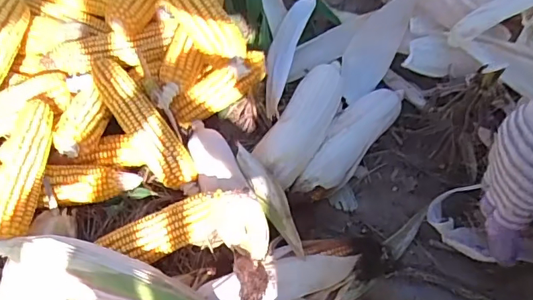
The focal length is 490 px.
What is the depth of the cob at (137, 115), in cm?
59.0
